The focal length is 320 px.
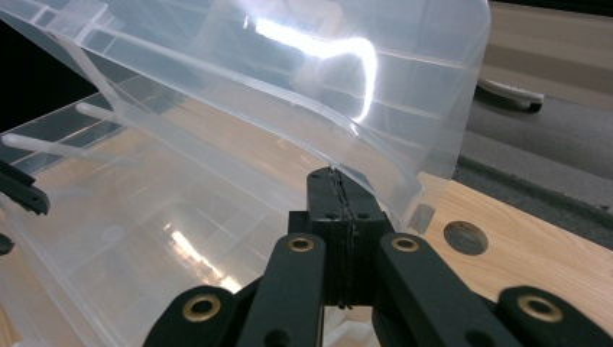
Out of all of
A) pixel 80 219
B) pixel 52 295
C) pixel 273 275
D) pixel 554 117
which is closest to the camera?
pixel 273 275

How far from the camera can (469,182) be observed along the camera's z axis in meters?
1.263

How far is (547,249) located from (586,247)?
0.044 meters

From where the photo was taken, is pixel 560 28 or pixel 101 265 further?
pixel 560 28

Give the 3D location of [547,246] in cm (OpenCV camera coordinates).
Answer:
(27.7, 8.4, 35.7)

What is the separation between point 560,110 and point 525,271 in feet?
5.587

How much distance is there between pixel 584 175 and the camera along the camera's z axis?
4.116 feet

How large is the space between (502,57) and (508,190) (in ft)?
1.655

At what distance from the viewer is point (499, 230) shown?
37.7 cm

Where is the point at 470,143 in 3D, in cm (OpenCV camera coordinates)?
(75.4, -13.5, 143.3)

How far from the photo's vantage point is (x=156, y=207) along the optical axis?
0.408 metres

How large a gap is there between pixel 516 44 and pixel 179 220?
126.1 cm

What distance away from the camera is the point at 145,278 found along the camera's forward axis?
0.341 meters

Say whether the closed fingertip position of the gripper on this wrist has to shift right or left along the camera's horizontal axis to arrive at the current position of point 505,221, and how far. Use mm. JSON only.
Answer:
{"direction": "right", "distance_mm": 237}

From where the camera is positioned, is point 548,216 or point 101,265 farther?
point 548,216

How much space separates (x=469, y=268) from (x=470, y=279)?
0.014 m

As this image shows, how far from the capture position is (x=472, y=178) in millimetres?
1279

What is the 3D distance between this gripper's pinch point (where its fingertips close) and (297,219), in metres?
0.022

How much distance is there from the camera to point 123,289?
13.17 inches

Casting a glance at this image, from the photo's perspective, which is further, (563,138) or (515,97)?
(515,97)

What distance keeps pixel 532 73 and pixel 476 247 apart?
3.526ft

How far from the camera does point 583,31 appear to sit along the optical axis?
3.203 feet

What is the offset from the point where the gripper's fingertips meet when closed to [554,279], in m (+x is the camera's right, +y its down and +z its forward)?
(0.253, 0.106, 0.216)

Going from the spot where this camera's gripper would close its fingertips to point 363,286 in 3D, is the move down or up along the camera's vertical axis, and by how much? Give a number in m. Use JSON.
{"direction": "down", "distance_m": 0.024}

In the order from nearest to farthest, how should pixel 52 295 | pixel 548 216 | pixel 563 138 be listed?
pixel 52 295, pixel 548 216, pixel 563 138

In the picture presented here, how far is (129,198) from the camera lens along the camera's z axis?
0.425m

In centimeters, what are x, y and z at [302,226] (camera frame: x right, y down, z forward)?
(-0.1, 1.6, 9.2)
